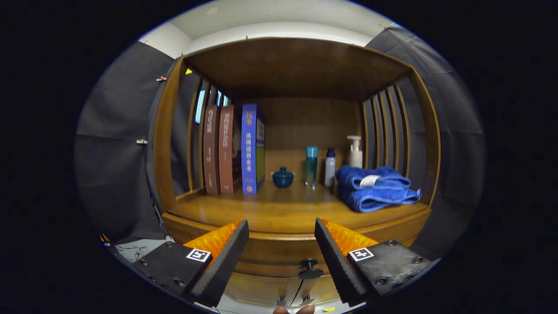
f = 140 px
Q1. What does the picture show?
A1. A two-jawed gripper is in front of a wooden shelf holding books, a small teal pot, bottles and a blue towel.

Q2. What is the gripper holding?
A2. Nothing

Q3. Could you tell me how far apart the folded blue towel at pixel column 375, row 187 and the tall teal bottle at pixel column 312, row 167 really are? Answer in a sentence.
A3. A straight line from the folded blue towel at pixel column 375, row 187 to the tall teal bottle at pixel column 312, row 167 would be 219 mm long.

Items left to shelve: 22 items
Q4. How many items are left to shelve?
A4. 22 items

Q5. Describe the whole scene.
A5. A fisheye view shows a brown wooden cabinet with slatted sides and an open shelf. Upright books stand on the left, a small lidded pot and some bottles are toward the middle and right, and a folded blue towel lies on the right. Dark fabric hangs on both sides, and two gripper jaws with orange parts and black-and-white markers reach in from below.

